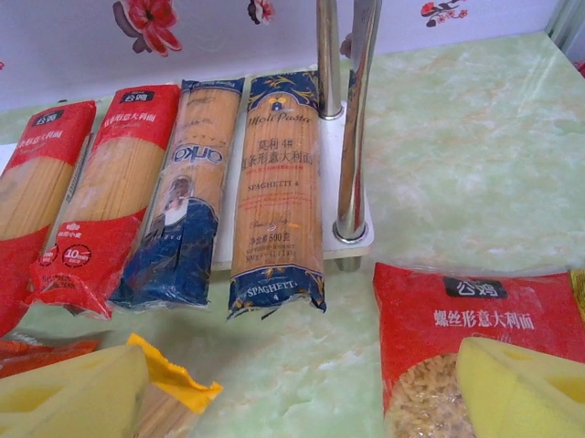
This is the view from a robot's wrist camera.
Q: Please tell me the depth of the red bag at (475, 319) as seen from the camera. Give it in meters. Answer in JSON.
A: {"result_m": 0.283}
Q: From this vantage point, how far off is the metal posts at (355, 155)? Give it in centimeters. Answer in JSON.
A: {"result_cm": 22.0}
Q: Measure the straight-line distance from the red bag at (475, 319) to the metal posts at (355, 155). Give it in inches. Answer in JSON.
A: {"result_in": 6.8}
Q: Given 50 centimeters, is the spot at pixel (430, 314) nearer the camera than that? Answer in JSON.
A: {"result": true}
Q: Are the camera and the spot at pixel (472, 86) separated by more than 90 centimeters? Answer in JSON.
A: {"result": false}
